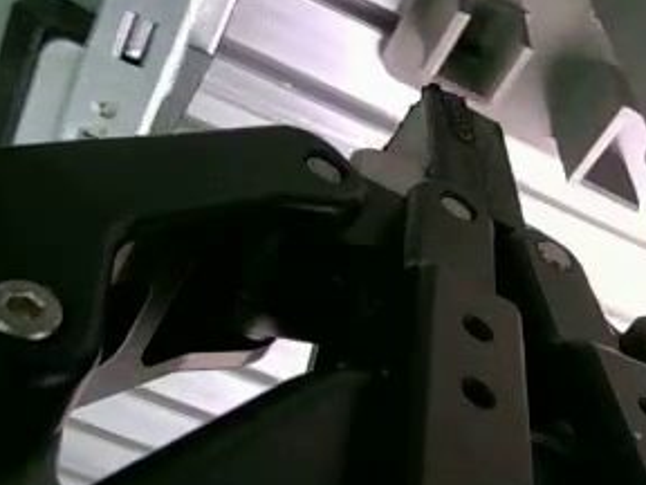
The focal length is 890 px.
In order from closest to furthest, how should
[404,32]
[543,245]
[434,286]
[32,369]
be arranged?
[32,369] < [434,286] < [543,245] < [404,32]

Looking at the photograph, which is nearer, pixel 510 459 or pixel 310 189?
pixel 510 459

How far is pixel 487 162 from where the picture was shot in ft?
0.485

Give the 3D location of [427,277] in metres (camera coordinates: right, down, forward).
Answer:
(0.012, 0.004, 0.100)

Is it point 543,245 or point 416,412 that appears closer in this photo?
point 416,412

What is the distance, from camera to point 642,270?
1.316 feet

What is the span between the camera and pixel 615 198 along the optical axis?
329 mm

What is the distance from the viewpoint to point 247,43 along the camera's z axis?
0.358 m

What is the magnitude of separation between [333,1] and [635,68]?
12.5 cm

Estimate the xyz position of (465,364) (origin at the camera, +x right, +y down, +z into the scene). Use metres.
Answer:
(0.014, 0.012, 0.089)

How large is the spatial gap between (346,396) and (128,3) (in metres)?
0.113

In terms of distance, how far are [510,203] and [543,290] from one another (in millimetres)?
25

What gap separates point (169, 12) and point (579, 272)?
3.79 inches

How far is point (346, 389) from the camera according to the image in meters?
0.091

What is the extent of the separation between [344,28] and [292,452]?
0.948 feet

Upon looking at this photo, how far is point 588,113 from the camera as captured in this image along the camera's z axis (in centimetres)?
33.1

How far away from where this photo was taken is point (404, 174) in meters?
0.140

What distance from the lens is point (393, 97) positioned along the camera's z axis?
1.197 ft

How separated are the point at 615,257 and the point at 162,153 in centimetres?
33.0

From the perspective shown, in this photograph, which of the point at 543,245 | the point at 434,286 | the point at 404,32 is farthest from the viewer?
the point at 404,32

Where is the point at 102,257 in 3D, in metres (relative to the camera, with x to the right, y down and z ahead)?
(-0.021, 0.001, 0.088)

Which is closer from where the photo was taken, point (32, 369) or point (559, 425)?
point (32, 369)

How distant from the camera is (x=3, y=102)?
19.3cm
